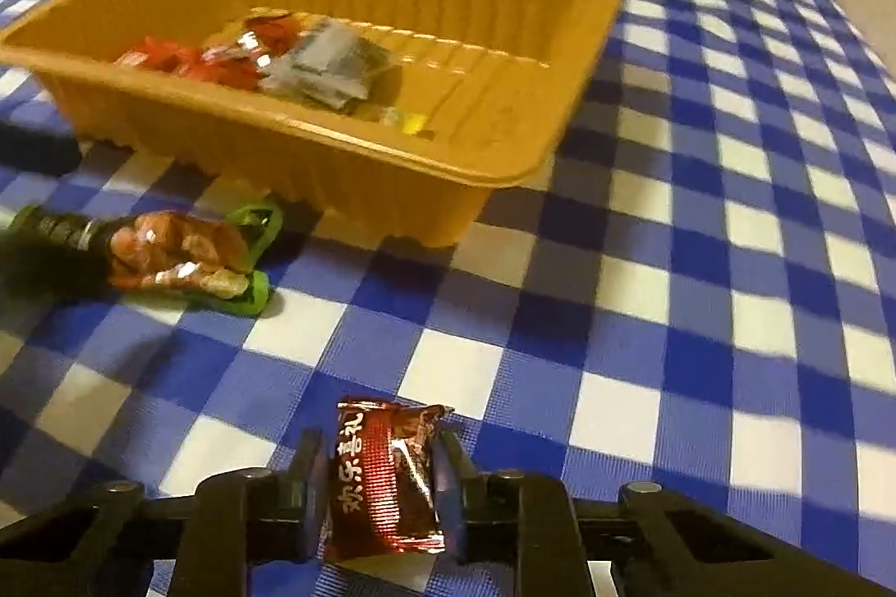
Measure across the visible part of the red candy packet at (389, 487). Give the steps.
Real span ≈ 3.7 cm
Edge pixels: (385, 558), (394, 401)
Span in the image = √((394 − 385)² + (558 − 401)²) = 157 px
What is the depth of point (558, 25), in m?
0.298
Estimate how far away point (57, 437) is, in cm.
17.9
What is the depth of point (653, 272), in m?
0.219
